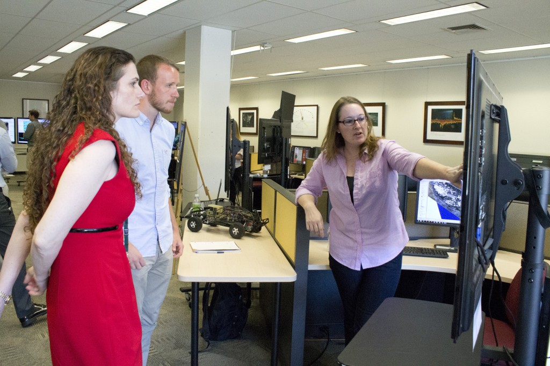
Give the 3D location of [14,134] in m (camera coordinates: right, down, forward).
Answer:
(-6.68, -1.25, 11.59)

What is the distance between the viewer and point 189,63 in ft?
18.0

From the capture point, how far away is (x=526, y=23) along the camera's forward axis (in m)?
4.54

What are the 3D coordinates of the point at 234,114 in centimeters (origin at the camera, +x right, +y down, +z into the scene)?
(-109, -188, 1227)

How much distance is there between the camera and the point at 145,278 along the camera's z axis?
1.82 meters

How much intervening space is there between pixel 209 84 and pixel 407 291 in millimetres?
3460

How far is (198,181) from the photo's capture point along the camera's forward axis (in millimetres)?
5418

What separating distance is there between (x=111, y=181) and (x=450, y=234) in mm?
2190

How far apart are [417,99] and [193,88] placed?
422 cm

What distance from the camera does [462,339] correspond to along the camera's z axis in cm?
100

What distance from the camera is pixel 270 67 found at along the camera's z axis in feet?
27.7

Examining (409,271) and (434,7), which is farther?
(434,7)

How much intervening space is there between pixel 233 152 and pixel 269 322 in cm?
117

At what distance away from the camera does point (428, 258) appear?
249 centimetres

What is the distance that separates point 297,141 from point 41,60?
5481 millimetres

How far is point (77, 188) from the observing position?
1078 millimetres

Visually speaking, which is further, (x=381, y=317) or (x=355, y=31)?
(x=355, y=31)

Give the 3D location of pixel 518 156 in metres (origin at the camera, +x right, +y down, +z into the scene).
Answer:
(2.52, -0.27, 4.66)

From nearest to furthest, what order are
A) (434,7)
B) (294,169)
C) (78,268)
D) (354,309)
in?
(78,268) < (354,309) < (434,7) < (294,169)

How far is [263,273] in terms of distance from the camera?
205cm

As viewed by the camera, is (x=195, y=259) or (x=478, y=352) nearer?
(x=478, y=352)

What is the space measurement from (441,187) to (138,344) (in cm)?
204

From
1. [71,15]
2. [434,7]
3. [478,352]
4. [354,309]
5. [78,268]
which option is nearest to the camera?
[478,352]
